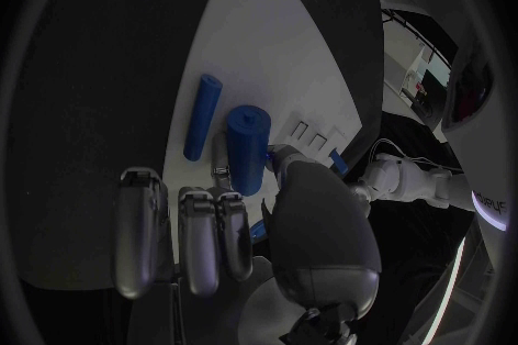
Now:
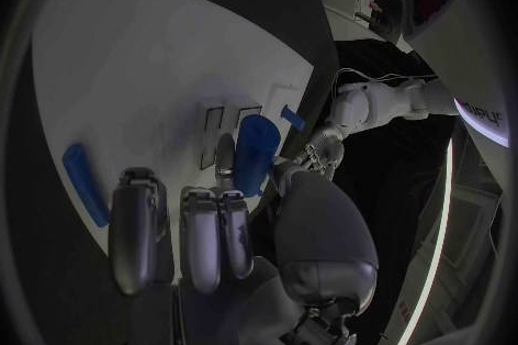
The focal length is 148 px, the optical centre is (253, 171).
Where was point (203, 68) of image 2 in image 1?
[305, 86]
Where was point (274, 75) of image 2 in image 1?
[337, 118]
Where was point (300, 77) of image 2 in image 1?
[351, 129]
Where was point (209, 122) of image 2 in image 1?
[293, 128]
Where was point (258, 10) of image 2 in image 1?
[346, 64]
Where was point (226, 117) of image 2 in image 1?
[304, 131]
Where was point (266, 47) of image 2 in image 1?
[340, 94]
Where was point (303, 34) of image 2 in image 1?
[364, 95]
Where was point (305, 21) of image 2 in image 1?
[368, 85]
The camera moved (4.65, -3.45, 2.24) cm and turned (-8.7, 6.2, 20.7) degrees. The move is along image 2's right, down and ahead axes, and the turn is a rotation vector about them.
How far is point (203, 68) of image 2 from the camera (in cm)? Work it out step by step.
In image 1: (305, 86)
Lens distortion: too large to triangulate
Depth by eye: about 10.2 cm
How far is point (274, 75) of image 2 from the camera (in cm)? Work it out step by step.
In image 1: (337, 118)
Lens distortion: too large to triangulate
Depth by eye: about 18.5 cm
